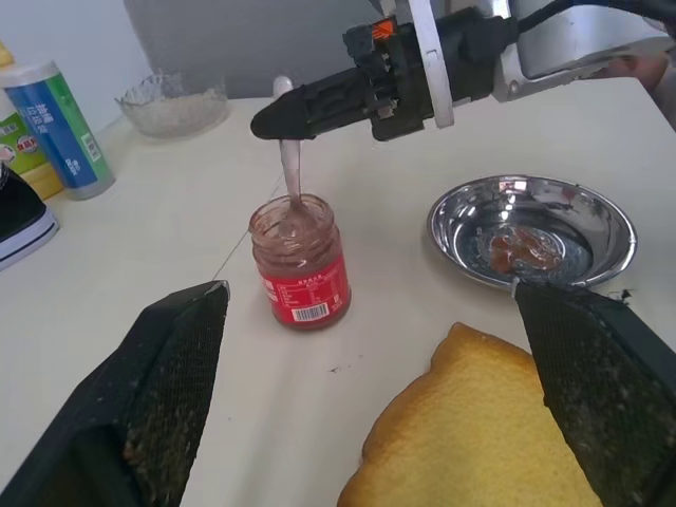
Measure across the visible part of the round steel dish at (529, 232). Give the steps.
Real size ~ 13.2 cm
Opposite edges: (428, 232), (636, 232)
Size in pixels = 636 - 428 = 208 px
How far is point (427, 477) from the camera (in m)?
0.177
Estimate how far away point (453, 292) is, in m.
0.281
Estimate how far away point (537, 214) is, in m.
0.320
